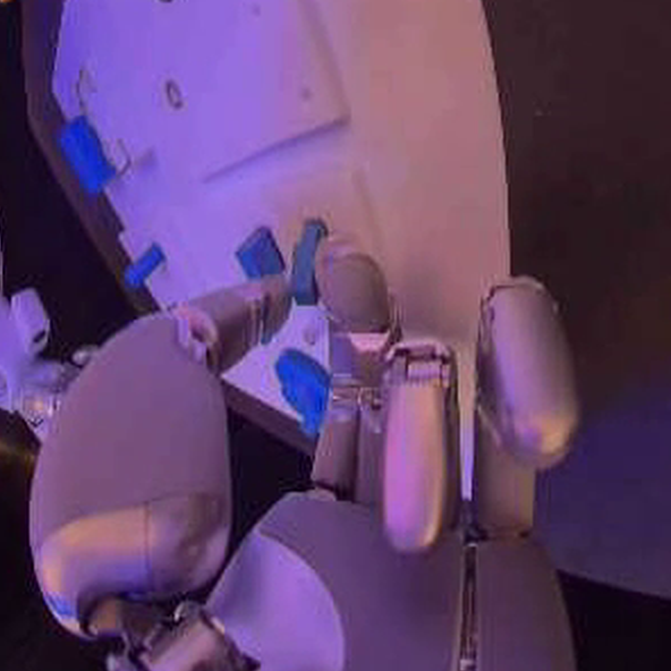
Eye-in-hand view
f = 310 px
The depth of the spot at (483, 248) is 11 centimeters.
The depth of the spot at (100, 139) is 20 centimeters.
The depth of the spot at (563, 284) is 10 centimeters.
